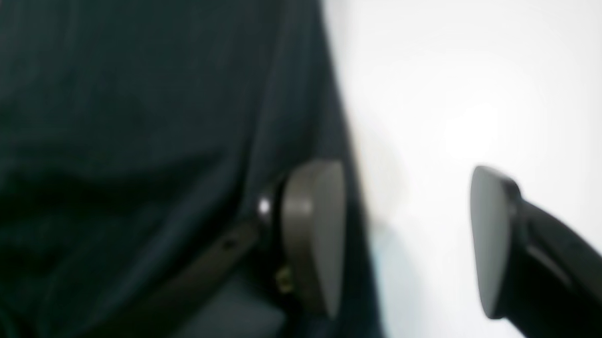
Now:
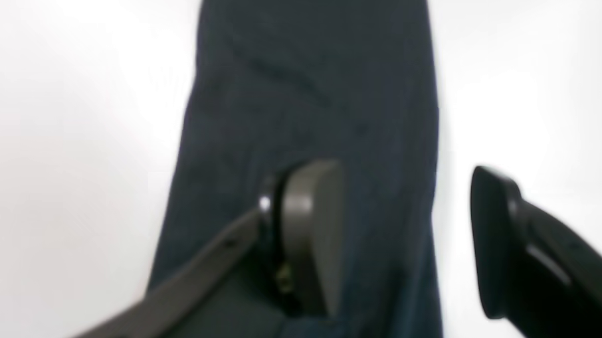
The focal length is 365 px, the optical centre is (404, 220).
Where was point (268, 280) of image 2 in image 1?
on the gripper
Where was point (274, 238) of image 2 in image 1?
on the gripper
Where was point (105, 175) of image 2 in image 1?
out of view
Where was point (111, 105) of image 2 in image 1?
out of view
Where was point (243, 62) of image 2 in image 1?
out of view
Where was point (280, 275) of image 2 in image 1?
on the gripper
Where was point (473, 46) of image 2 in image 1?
out of view
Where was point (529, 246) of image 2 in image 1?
on the gripper
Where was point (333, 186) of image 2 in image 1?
on the gripper
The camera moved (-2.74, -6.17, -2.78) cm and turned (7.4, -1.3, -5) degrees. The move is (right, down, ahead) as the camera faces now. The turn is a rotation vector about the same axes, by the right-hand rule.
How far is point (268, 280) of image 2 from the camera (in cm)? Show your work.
Match in image 1: it moves with the camera, so can't triangulate
Estimated depth ≈ 8.6 cm
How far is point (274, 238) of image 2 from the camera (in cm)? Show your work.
Match in image 1: it moves with the camera, so can't triangulate
Estimated depth ≈ 8.0 cm
